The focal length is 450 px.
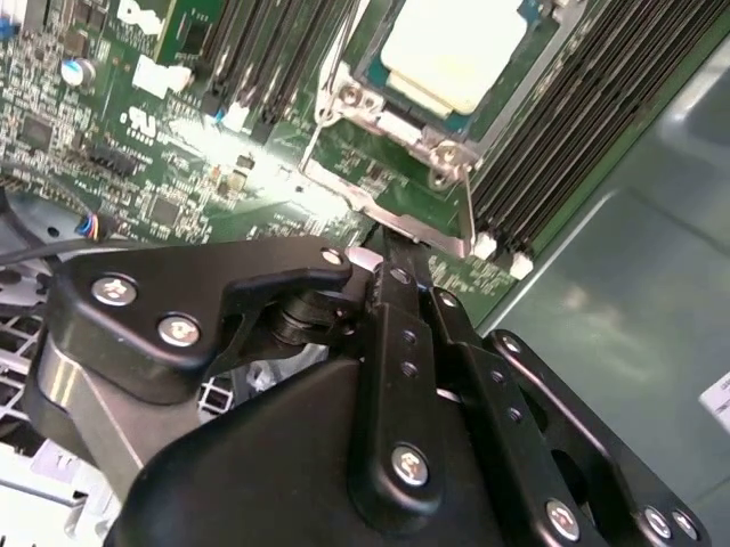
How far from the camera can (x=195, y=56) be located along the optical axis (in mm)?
161

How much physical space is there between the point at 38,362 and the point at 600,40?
201 mm

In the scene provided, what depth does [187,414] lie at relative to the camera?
0.229 ft

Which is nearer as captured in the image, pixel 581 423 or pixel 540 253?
pixel 581 423

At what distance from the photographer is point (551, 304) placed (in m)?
0.197

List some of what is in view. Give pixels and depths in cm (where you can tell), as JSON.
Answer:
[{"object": "cpu cover", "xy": [444, 147], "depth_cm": 18.5}, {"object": "silver bar", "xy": [424, 236]}, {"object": "thin wire locking lever", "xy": [310, 147]}]

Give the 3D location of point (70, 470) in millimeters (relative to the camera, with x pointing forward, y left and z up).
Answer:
(180, 118, -80)

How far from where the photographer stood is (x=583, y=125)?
18.5 cm

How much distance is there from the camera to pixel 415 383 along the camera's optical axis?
80 millimetres

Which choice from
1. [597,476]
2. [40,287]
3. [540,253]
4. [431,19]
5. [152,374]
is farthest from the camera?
[40,287]

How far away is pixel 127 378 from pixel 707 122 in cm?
20.3

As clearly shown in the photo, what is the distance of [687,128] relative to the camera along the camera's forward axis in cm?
17.2

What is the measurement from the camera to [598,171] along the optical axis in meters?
0.195

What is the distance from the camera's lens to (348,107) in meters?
0.179

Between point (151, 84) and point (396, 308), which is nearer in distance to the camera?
point (396, 308)

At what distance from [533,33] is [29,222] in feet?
0.790

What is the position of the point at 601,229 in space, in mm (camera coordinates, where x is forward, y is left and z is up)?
(188, -100, 18)

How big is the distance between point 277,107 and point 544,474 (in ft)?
0.518
